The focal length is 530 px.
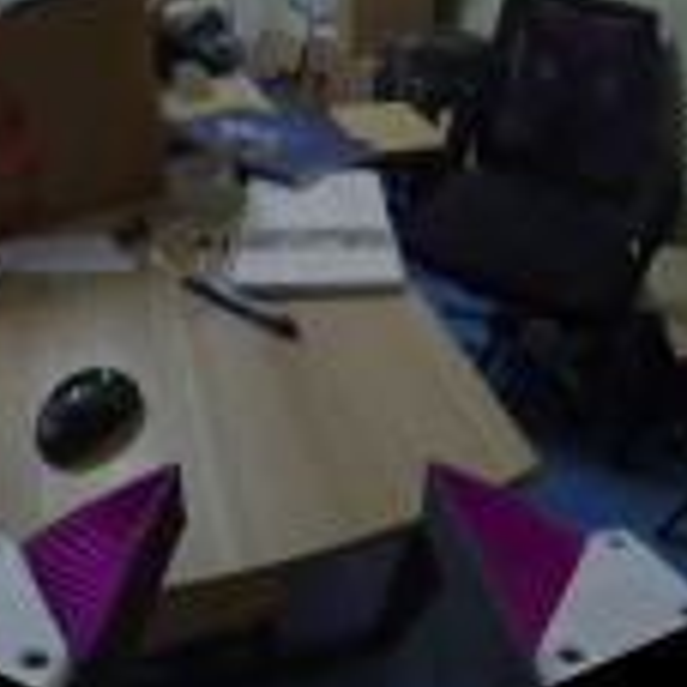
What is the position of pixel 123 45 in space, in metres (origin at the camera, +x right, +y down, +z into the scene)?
(-0.268, -0.363, 0.533)

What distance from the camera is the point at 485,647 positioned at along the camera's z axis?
94 millimetres

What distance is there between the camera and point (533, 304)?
3.383 feet

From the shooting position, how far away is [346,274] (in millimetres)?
544

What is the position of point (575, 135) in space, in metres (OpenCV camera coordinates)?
(0.632, -0.525, 1.226)

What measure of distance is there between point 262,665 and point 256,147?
3.043 ft

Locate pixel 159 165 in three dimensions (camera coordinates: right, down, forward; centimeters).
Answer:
(-25.3, -24.3, 67.0)

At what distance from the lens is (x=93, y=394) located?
40.1cm

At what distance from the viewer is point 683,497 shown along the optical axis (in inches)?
42.77

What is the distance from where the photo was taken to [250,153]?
2.356ft

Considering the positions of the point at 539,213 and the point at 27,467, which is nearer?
the point at 27,467

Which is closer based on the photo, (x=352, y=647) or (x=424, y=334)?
(x=424, y=334)

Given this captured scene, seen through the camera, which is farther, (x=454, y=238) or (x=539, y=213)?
(x=539, y=213)

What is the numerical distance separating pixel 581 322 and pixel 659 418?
54.2 centimetres

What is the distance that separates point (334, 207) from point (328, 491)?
14.83 inches

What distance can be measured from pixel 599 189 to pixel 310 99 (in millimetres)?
1921

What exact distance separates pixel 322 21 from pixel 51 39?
282.0 cm

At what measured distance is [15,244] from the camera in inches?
23.95

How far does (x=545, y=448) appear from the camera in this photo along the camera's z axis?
1234mm

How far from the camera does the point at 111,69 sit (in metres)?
0.54

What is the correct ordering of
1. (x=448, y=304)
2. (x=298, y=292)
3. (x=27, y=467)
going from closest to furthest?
(x=27, y=467), (x=298, y=292), (x=448, y=304)

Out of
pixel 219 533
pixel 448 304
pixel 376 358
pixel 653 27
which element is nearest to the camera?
pixel 219 533

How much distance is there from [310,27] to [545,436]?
7.936 ft
